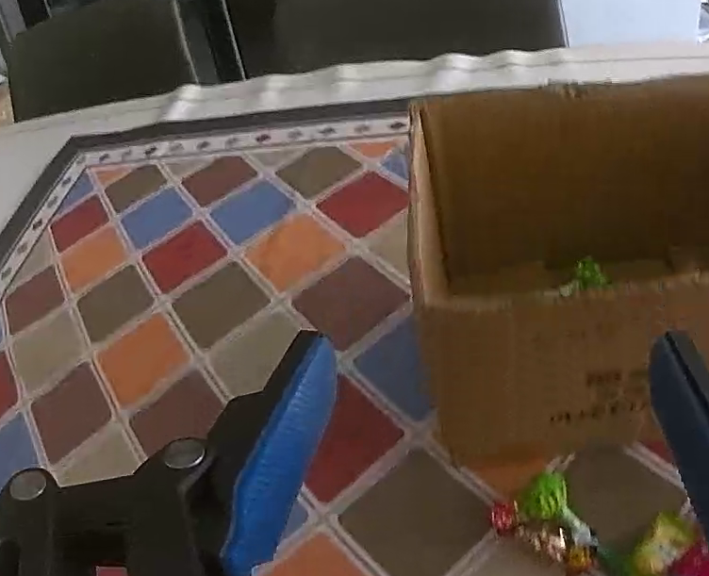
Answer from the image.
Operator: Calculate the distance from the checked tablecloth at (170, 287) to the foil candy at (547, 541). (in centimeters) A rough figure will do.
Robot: roughly 34 cm
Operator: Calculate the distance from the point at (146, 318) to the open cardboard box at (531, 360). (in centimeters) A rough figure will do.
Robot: roughly 33 cm
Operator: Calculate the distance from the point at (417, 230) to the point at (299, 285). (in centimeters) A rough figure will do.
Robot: roughly 22 cm
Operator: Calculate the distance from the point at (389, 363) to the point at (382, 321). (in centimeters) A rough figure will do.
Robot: roughly 4 cm
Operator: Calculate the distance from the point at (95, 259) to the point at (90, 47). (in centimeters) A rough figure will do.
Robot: roughly 48 cm
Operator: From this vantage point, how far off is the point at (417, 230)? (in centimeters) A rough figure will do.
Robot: roughly 23 cm
